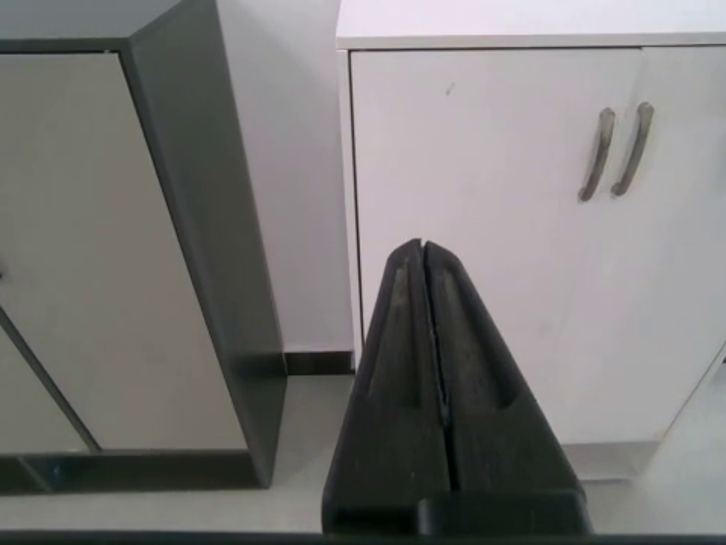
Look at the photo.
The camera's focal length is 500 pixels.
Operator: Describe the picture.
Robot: A closed black gripper points toward a white cabinet with two curved handles, with a grey-framed cabinet to the left on a pale floor.
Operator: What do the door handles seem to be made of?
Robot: The door handles look like they are made of metal.
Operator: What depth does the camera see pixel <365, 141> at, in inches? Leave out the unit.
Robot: 17.4
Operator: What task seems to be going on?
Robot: No clear task is under way; the gripper is closed and doesn't appear to be holding anything.
